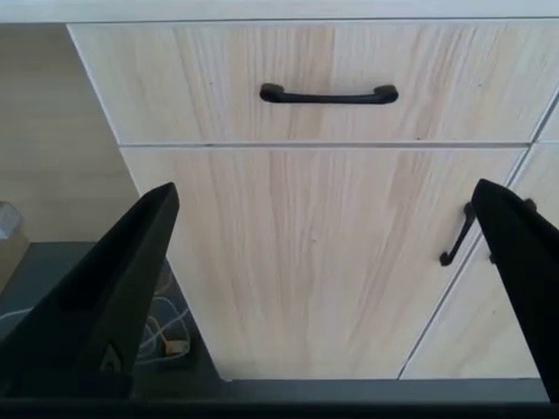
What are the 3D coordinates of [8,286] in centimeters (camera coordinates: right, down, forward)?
(-86.7, 24.9, 125.6)

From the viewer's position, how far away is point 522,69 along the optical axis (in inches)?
13.85

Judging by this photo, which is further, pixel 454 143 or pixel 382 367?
pixel 382 367

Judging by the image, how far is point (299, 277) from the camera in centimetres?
63.5

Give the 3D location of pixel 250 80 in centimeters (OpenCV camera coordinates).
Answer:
(-2.7, -12.0, 35.7)

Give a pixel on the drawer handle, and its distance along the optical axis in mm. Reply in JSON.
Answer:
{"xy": [330, 94], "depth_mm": 367}

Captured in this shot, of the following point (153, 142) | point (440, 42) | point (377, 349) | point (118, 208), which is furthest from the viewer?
point (118, 208)

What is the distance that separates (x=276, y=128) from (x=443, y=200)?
0.818ft

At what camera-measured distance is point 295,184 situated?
46.4 centimetres

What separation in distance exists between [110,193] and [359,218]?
92.1 cm

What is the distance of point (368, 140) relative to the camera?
0.411 metres

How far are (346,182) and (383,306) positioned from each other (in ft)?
1.190

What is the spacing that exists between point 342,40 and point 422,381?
103.4cm

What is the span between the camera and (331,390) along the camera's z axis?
1.029m

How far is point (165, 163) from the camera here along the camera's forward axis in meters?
0.436

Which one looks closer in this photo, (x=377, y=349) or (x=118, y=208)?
(x=377, y=349)

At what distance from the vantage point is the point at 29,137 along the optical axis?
1.029m

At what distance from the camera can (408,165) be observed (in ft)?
1.451
